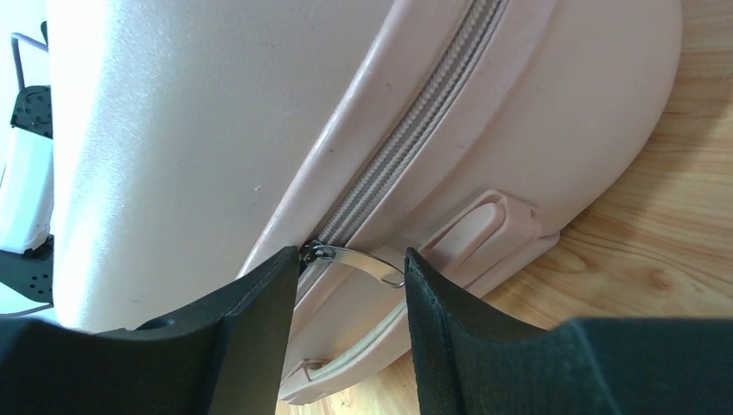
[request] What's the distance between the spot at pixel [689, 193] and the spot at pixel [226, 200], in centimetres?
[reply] 18 centimetres
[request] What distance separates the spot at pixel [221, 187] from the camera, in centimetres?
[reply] 13 centimetres
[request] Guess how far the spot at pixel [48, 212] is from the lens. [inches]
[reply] 22 inches
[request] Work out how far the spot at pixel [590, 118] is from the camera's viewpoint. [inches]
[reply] 5 inches
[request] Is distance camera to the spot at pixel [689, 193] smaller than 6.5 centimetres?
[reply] no
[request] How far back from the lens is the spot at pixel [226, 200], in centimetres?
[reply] 14 centimetres
